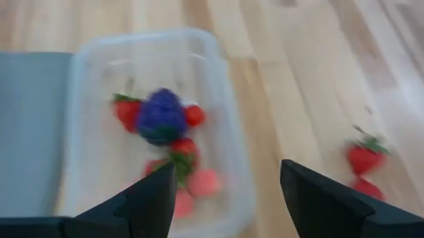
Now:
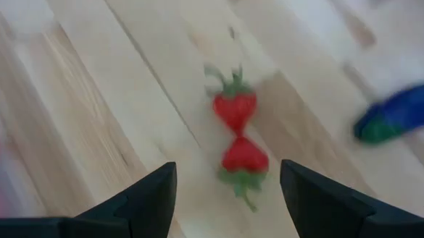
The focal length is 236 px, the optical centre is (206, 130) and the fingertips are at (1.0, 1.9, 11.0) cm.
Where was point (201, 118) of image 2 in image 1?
[334, 157]
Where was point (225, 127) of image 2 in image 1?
[348, 169]
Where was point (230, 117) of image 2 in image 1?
[358, 164]
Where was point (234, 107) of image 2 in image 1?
[365, 158]
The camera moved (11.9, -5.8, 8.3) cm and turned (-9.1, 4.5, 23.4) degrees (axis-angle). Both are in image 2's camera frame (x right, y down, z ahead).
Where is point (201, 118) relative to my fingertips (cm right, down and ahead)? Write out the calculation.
Match in image 1: (334, 157)
Lens distortion: small
Without the rotation = (334, 157) rotated by (9.1, -4.5, -23.4) degrees = (305, 72)
Shift in x = 305 - 201 = 104 px
Pixels from centre = 305 - 206 = 99 px
Depth = (focal length × move right - pixels from centre × move ahead) / shift = (236 × 11.9 - 99 × 8.3) / 104 = (2808.4 - 821.7) / 104 = 1986.7 / 104 = 19.1 cm
Right of the camera = (x - centre x) × depth / focal length = (201 - 206) × 19.1 / 236 = -0.4 cm
Down from the camera = (y - centre y) × depth / focal length = (118 - 130) × 19.1 / 236 = -1.0 cm
From the fingertips = (right, down, depth) - fingertips = (-0.4, -1.0, 19.1) - (1.0, 1.9, 11.0) = (-1.4, -2.9, 8.1) cm
Between the fingers? no
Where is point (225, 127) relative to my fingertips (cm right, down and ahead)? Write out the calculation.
Match in image 1: (348, 169)
Lens distortion: small
Without the rotation = (348, 169) rotated by (9.1, -4.5, -23.4) degrees = (321, 78)
Shift in x = 321 - 225 = 96 px
Pixels from centre = 321 - 206 = 115 px
Depth = (focal length × move right - pixels from centre × move ahead) / shift = (236 × 11.9 - 115 × 8.3) / 96 = (2808.4 - 954.5) / 96 = 1853.9 / 96 = 19.3 cm
Right of the camera = (x - centre x) × depth / focal length = (225 - 206) × 19.3 / 236 = 1.6 cm
Down from the camera = (y - centre y) × depth / focal length = (127 - 130) × 19.3 / 236 = -0.2 cm
From the fingertips = (right, down, depth) - fingertips = (1.6, -0.2, 19.3) - (1.0, 1.9, 11.0) = (0.6, -2.1, 8.3) cm
Between the fingers? no
